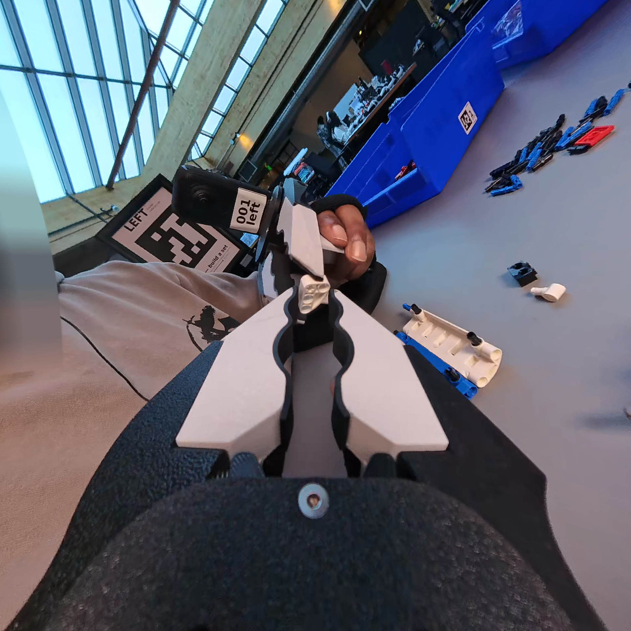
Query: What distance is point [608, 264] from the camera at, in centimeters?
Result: The depth is 14.7 cm.
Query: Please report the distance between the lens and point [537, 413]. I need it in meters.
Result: I'd estimate 0.128 m.
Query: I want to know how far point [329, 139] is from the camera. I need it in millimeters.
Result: Its depth is about 3734 mm.
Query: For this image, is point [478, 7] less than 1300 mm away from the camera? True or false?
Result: False
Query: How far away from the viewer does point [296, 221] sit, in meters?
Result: Roughly 0.168 m.
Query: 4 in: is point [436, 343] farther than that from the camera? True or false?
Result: True
